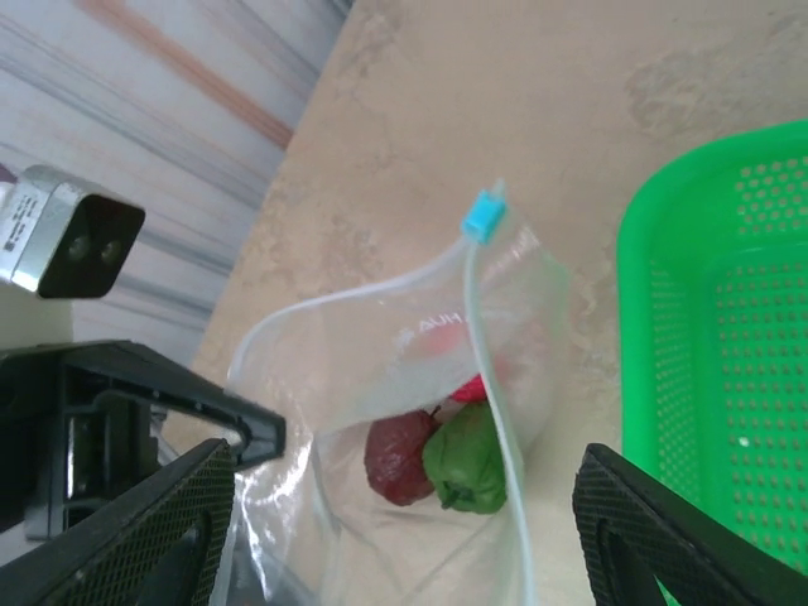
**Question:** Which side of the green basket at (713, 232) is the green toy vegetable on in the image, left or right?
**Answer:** left

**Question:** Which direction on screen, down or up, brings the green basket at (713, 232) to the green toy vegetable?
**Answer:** down

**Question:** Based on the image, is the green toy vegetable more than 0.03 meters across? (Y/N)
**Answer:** Y

